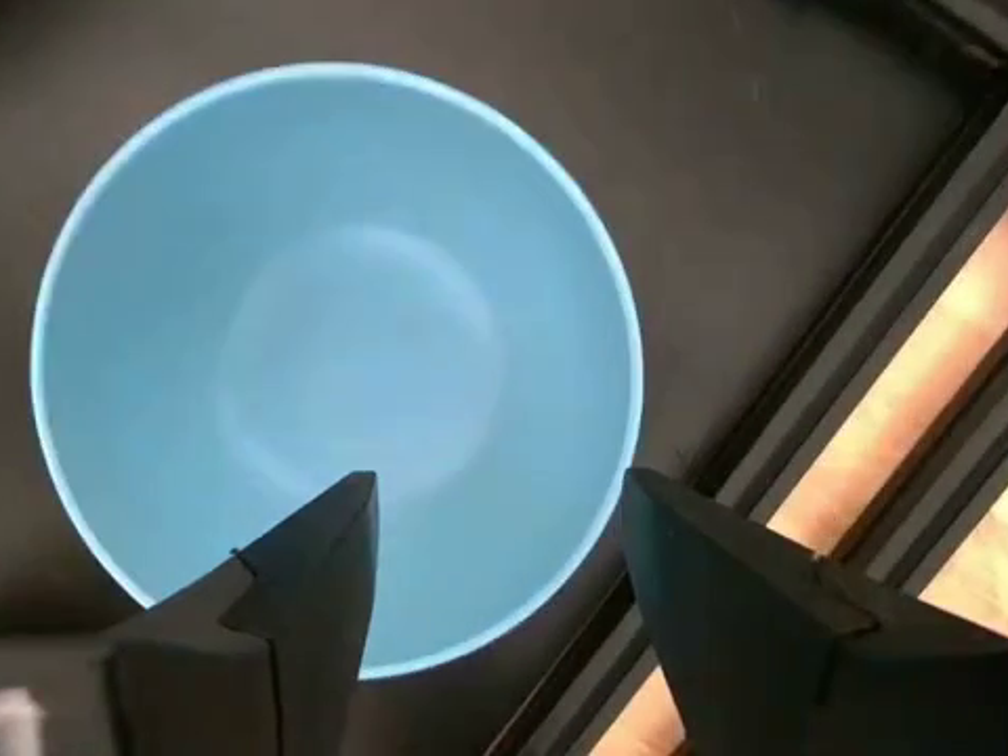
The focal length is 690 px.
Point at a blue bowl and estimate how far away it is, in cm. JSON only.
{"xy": [337, 358], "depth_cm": 23.5}
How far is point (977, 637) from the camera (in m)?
0.058
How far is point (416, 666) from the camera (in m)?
0.164
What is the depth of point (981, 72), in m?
0.211
